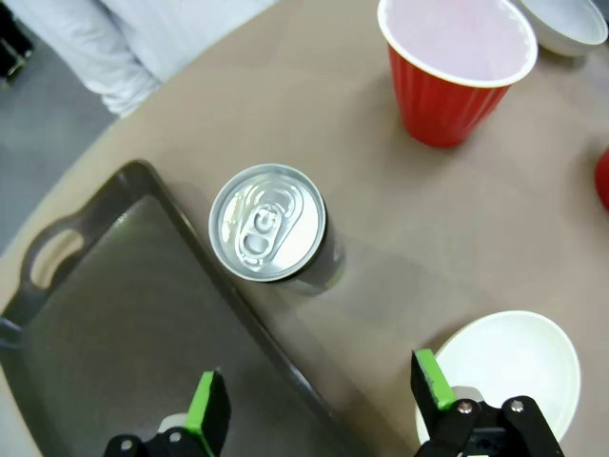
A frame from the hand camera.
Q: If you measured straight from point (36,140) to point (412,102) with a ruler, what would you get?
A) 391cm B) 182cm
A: B)
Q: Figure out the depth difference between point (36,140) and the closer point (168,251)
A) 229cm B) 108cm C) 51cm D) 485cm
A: B)
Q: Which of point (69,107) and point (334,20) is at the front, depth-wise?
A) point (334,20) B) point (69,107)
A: A)
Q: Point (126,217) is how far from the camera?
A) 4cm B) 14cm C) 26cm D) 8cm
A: C)
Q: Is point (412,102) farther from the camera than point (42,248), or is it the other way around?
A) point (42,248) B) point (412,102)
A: A)
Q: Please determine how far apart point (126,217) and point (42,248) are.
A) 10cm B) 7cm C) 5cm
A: A)
